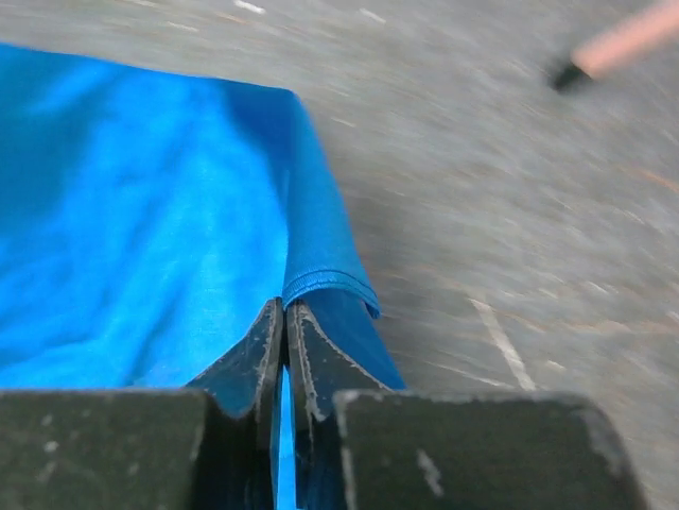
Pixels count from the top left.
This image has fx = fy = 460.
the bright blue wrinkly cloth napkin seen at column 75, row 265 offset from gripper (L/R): left by 13.9 cm
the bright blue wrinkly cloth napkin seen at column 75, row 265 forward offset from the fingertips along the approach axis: 10.3 cm
